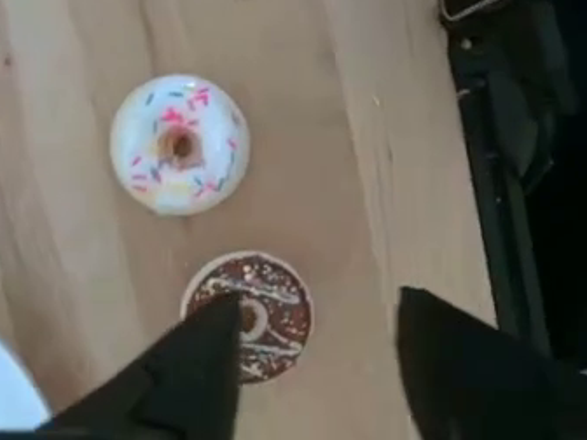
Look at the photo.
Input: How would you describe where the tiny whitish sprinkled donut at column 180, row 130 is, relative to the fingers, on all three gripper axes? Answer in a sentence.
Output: It's 3.9 centimeters to the left, 1.2 centimeters up and 9.8 centimeters forward.
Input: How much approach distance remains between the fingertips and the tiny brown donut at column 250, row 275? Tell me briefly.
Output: Approx. 8.6 centimeters.
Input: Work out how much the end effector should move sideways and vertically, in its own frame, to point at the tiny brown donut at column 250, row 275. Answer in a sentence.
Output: To center the tiny brown donut at column 250, row 275 on the tool axis, the gripper moves 1.4 centimeters to the left and 3.8 centimeters down.
